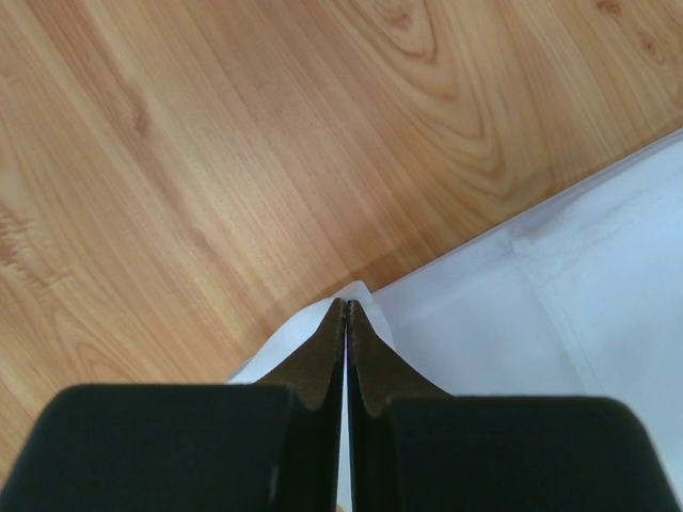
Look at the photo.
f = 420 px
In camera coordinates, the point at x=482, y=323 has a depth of 0.19 m.
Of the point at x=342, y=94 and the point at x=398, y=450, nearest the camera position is the point at x=398, y=450.
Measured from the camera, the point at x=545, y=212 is 0.17 m away.
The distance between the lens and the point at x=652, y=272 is 0.18 m.
